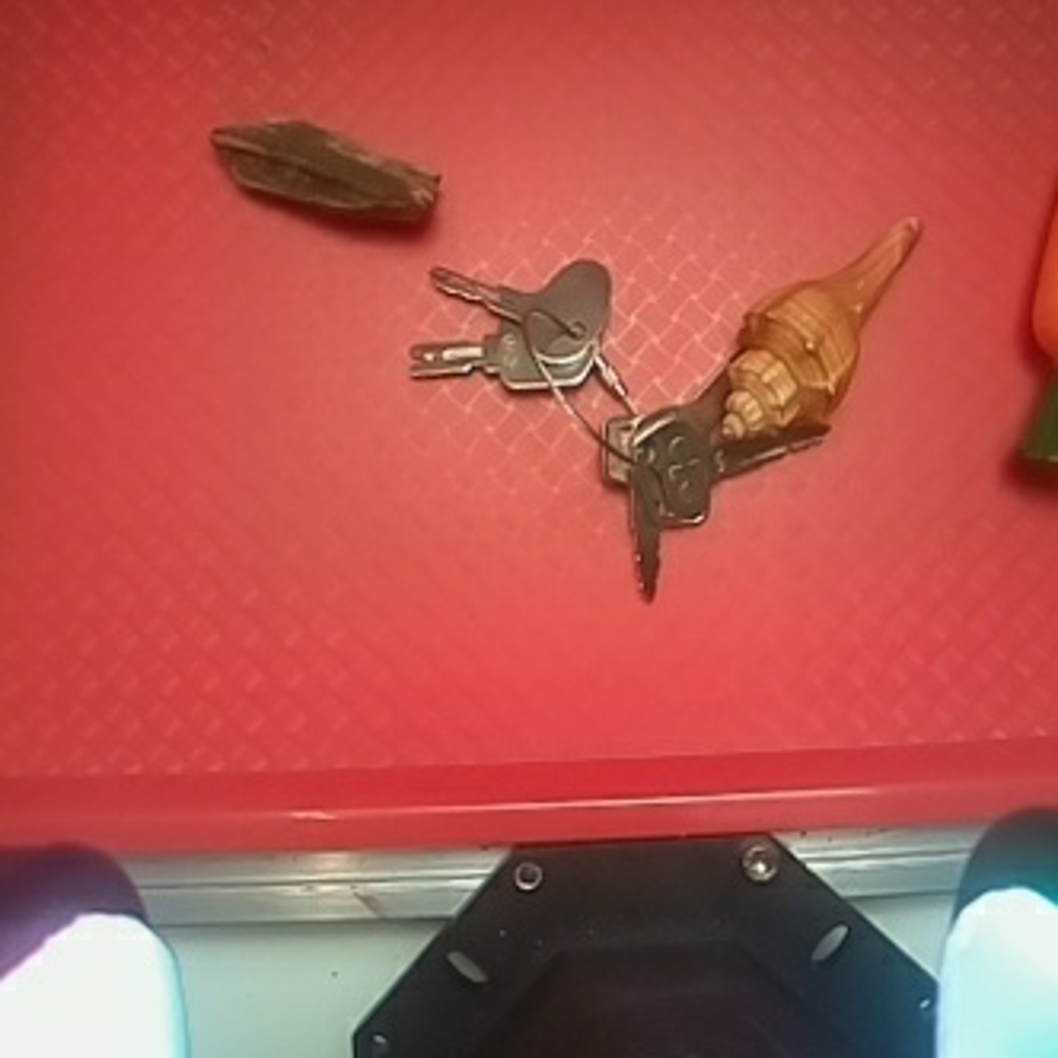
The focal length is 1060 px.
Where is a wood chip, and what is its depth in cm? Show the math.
Pixel: (323, 170)
Edge pixels: (311, 210), (335, 131)
Span in pixels = sqrt((335 - 311)**2 + (210 - 131)**2) = 83 px
Physical span ~ 2.4 cm
Distance = focal length * physical span / span in pixels = 1060 * 2.4 / 83 = 30.7 cm
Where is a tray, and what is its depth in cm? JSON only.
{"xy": [199, 568], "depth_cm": 29.9}
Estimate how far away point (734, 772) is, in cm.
28.3
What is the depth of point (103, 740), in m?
0.295
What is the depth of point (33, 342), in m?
0.307
